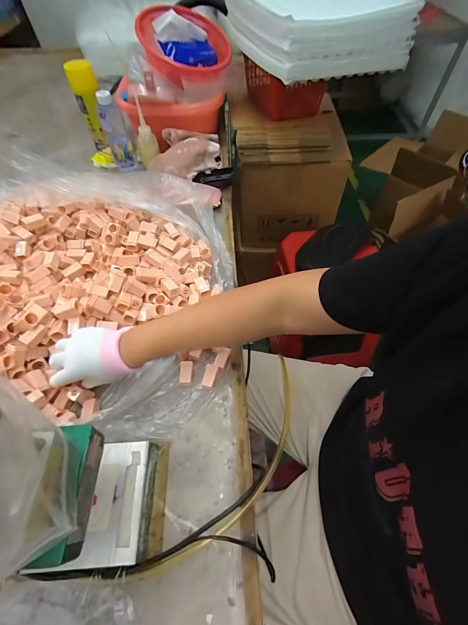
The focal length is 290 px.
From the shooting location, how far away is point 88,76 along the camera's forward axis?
0.714 metres

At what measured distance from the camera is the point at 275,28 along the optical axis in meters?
0.533

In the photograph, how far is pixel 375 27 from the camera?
0.558 metres

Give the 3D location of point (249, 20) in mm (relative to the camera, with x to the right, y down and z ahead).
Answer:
(35, -646, 627)

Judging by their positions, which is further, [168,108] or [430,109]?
[430,109]

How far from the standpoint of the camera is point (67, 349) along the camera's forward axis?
1.408 feet

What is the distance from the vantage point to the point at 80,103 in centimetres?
75.7

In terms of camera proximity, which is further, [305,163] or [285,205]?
[285,205]

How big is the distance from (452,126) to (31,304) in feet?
5.932

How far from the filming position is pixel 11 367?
1.442 ft

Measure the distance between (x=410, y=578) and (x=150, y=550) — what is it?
0.290m

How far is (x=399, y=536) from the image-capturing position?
25.5cm

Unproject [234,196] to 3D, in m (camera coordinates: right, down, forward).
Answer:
(0.002, -0.357, 0.888)

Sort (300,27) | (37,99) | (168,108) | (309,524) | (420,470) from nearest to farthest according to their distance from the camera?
(420,470), (309,524), (300,27), (168,108), (37,99)

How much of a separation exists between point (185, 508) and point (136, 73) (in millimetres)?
885

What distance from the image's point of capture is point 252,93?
87.3cm

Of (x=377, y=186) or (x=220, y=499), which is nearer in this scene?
(x=220, y=499)

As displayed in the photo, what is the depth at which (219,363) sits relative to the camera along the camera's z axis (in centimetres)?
48.5

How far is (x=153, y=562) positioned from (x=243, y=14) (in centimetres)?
100.8

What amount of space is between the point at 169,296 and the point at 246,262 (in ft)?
1.927

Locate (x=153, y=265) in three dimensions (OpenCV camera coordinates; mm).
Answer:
(-153, -92, 567)

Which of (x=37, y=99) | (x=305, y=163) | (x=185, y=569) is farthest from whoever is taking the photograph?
(x=37, y=99)

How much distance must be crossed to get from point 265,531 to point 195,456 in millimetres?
172
